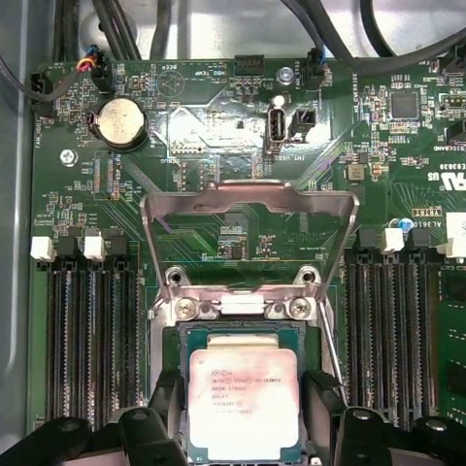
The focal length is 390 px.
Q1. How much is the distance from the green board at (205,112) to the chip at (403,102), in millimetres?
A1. It comes to 87 millimetres.

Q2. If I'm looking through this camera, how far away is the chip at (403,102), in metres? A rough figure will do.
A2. Close to 0.17 metres.

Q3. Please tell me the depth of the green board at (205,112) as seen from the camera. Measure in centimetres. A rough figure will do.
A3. Depth: 17 centimetres.

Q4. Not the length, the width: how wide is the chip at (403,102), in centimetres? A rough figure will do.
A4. Looks like 1 centimetre.

